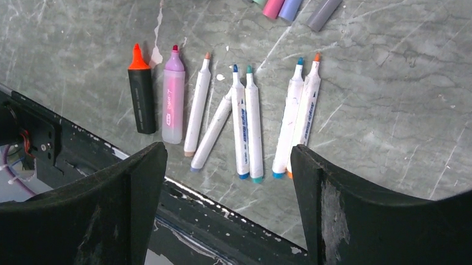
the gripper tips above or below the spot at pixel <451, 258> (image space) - Above
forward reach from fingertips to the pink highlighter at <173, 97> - 108mm
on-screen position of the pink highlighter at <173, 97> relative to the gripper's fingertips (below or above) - Above
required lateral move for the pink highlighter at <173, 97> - Left
